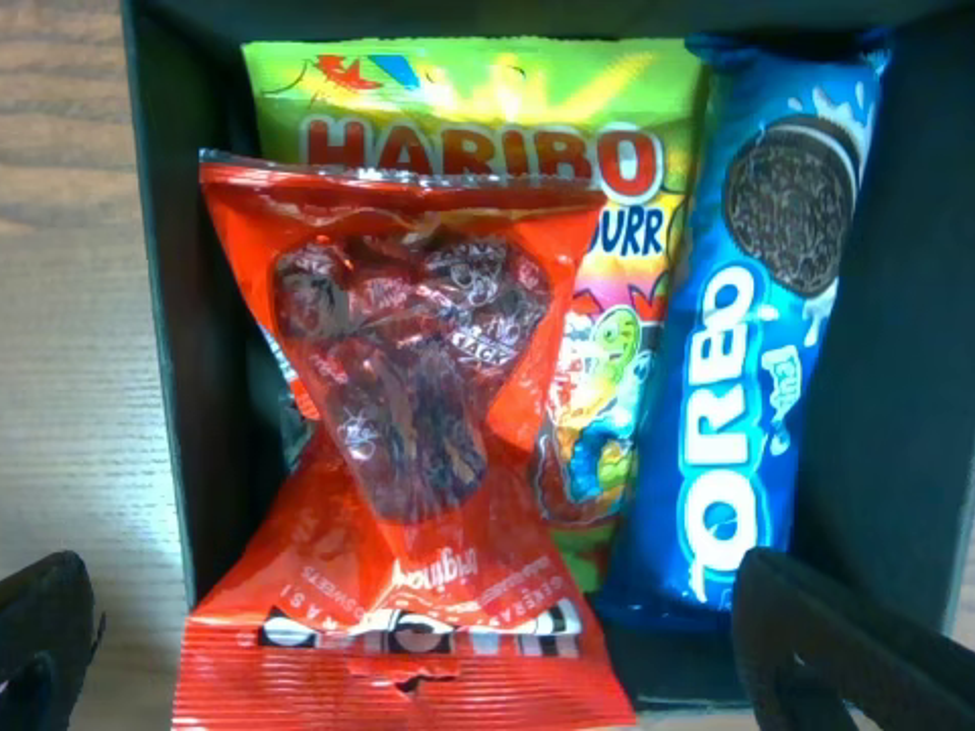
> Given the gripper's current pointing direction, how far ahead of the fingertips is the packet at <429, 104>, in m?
0.134 metres forward.
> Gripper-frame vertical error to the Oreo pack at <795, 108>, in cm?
You'd move 6.1 centimetres up.
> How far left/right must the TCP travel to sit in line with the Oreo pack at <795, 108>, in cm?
10.2 centimetres right, roughly.
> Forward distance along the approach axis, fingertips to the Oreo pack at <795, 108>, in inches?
4.4 inches forward.
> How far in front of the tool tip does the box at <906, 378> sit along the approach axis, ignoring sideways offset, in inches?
About 3.3 inches.
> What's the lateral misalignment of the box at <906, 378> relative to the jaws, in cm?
Should be 13.2 centimetres right.
